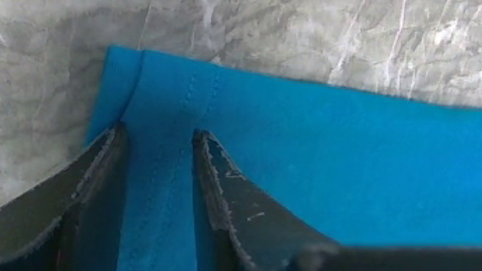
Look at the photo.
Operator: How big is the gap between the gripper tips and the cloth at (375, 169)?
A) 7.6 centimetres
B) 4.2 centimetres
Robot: A
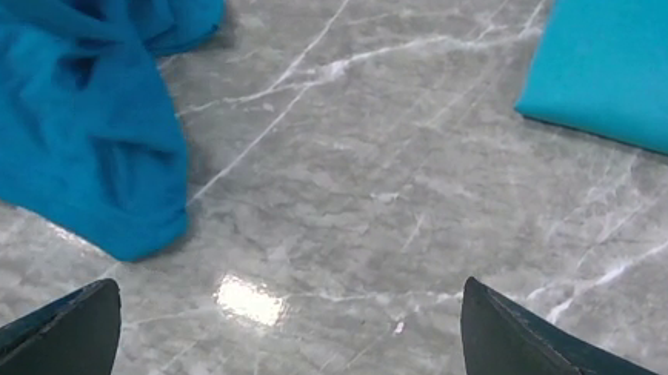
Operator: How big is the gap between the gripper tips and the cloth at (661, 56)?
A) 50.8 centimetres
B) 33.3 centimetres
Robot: B
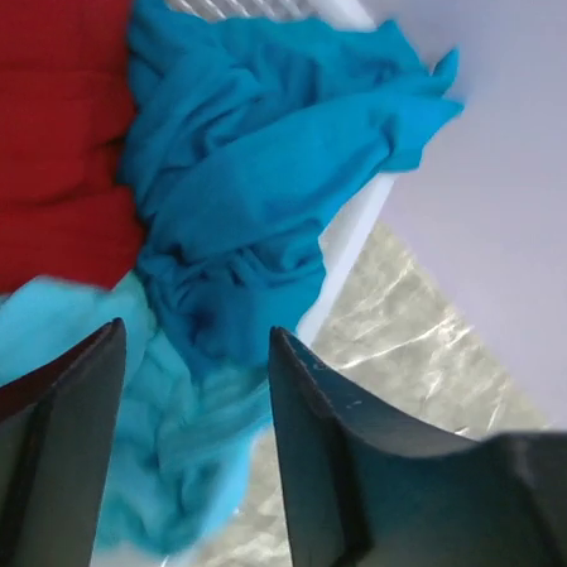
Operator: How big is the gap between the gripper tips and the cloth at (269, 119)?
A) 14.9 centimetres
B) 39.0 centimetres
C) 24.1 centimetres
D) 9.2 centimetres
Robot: A
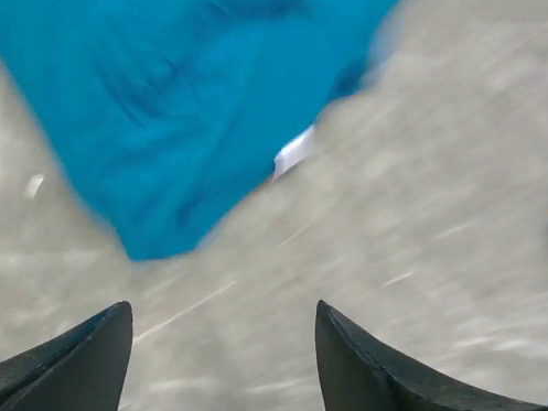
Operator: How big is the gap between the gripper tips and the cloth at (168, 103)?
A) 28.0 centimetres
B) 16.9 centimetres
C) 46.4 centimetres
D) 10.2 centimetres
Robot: B
